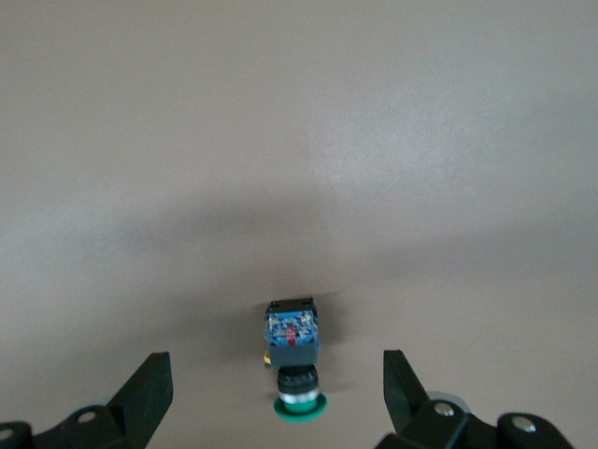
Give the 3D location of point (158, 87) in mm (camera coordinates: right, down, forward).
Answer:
(-102, -99, 257)

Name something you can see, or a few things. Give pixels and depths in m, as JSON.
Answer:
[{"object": "button", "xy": [294, 359], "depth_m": 0.245}]

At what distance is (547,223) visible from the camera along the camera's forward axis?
10.10 inches

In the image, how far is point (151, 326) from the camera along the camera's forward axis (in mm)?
279

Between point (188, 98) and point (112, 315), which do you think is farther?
point (112, 315)

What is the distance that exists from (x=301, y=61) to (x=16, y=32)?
0.205 meters

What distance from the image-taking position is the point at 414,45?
0.807 feet

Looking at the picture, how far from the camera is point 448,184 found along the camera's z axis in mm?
256

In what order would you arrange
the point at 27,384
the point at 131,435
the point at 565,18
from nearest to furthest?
1. the point at 131,435
2. the point at 565,18
3. the point at 27,384

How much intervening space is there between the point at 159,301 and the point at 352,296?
0.483 feet

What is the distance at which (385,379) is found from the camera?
0.146 m

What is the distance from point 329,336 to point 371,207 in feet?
0.335

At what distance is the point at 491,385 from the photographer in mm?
272

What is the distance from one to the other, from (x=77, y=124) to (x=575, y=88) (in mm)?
353

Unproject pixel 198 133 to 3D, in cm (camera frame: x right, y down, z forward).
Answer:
(-7.4, -6.7, 26.0)

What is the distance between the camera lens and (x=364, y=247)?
10.40 inches

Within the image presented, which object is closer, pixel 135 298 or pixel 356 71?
pixel 356 71

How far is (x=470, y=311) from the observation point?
26.6 centimetres
